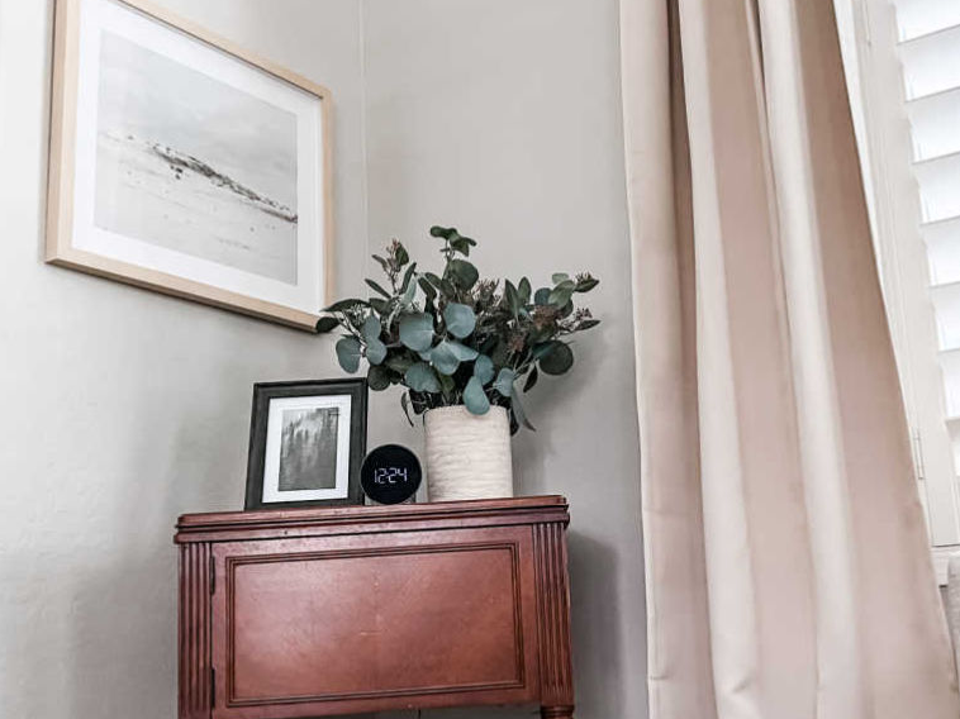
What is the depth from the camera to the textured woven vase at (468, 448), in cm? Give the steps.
Edges: (462, 405), (462, 501)
Real size across the view: about 14.5 cm
Size in the image = 501 - 405 = 96 px
Focal length: about 1100 px
Distance from the camera = focal length * real size / size in the image = 1100 * 14.5 / 96 = 166.1 cm
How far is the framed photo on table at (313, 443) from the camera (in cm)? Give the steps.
Edges: (308, 380), (308, 507)
Real size across the view: about 19.2 cm
Size in the image = 507 - 380 = 127 px
Distance from the camera = focal length * real size / size in the image = 1100 * 19.2 / 127 = 166.3 cm
